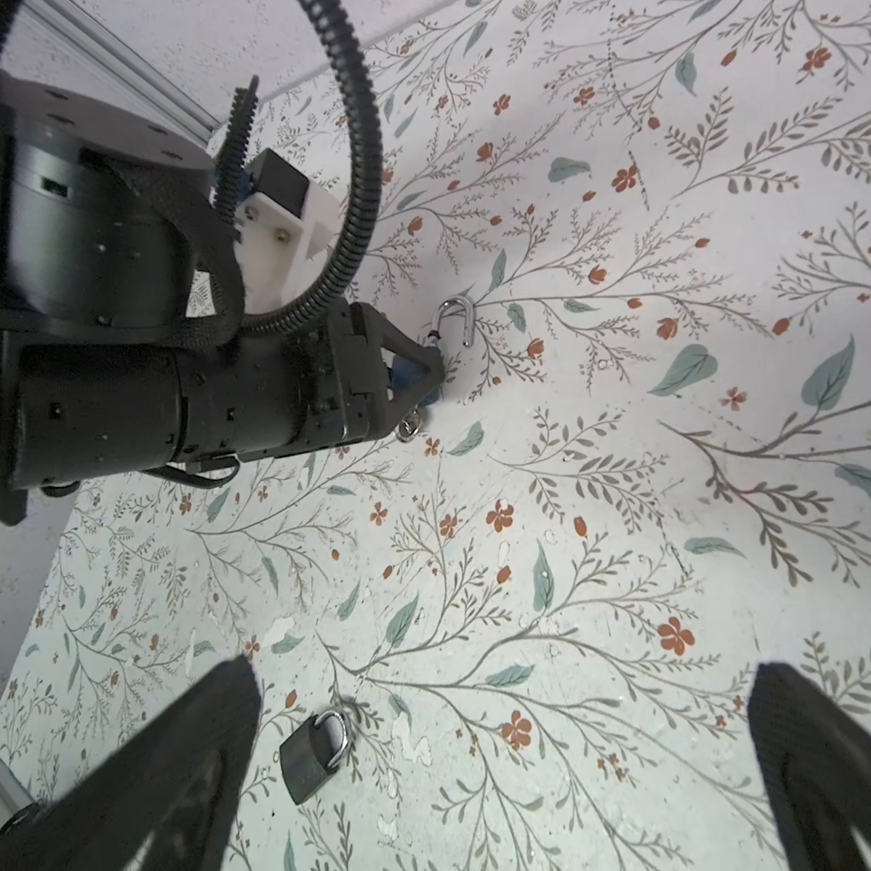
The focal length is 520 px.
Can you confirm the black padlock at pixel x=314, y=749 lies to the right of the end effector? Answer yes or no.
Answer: no
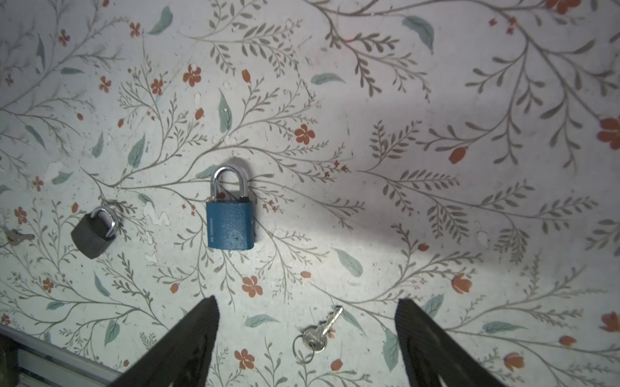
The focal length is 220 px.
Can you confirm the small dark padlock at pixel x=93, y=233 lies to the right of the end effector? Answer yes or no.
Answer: no
